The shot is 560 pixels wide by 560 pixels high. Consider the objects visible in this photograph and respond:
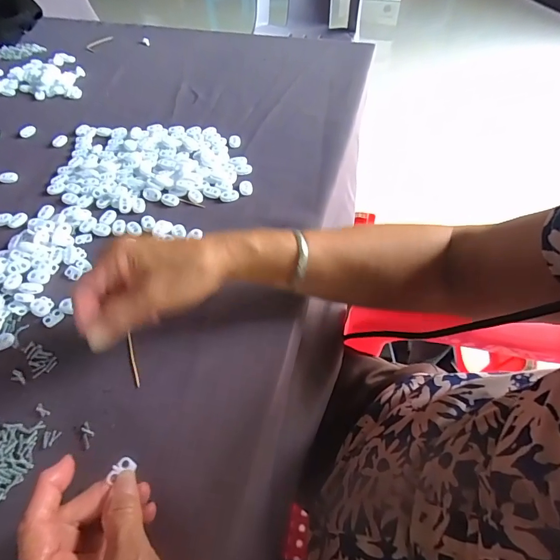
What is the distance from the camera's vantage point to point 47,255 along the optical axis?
41.1cm

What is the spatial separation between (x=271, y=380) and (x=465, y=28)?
2655 millimetres

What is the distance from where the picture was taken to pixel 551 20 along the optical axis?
2068 mm

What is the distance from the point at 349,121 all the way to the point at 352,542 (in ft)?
1.674

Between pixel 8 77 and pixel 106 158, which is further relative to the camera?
pixel 8 77

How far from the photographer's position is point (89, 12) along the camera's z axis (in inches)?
44.23

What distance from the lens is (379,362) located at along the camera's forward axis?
0.454m

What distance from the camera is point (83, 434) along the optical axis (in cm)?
30.8

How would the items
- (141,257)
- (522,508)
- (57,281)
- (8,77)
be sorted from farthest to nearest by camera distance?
1. (8,77)
2. (57,281)
3. (141,257)
4. (522,508)

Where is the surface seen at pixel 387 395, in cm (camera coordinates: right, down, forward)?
(10.6, 11.4, 40.5)

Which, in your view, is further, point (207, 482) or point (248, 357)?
point (248, 357)

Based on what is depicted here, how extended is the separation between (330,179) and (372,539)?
1.297 feet

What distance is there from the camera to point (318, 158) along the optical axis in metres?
0.542

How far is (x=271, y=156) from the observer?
526mm

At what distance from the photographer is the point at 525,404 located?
0.259 meters

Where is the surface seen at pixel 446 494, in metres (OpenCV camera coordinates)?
(0.103, 0.134, 0.259)

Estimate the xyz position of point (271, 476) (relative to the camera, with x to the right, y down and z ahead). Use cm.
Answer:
(-0.8, 16.3, 33.3)

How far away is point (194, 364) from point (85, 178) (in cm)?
29.5

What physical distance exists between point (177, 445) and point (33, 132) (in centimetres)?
51.5

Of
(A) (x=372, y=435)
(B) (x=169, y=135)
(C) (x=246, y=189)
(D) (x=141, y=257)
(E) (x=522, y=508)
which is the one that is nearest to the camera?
(E) (x=522, y=508)

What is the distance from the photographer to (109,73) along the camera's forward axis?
673 millimetres

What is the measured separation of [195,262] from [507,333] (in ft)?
0.979

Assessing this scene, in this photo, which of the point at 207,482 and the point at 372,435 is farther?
the point at 372,435
